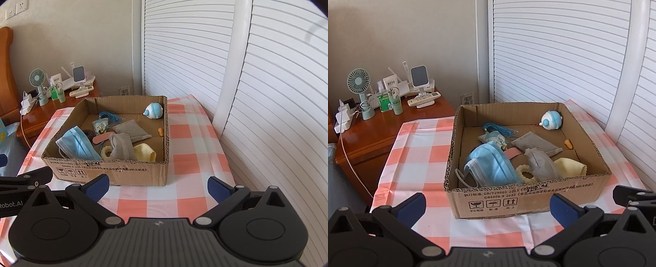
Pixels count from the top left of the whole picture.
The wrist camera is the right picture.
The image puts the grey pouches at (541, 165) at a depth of 306 mm.
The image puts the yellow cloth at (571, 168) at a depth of 319 mm.
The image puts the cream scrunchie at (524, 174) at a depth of 333 mm.
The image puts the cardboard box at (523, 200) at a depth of 258 mm.
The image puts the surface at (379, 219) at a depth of 71 mm.
